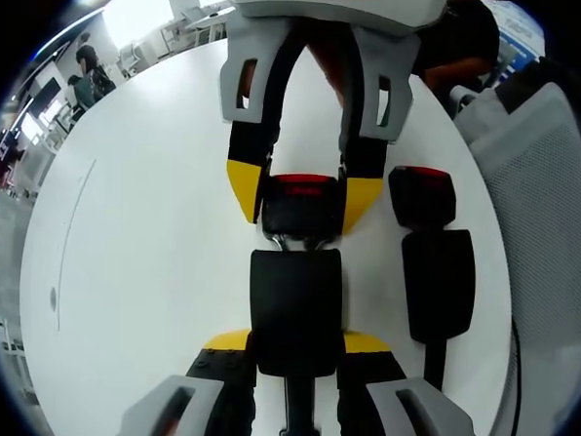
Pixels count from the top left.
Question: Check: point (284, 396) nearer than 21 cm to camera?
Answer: Yes.

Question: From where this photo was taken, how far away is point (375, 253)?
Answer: About 13.7 cm.

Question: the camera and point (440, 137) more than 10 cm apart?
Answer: Yes.

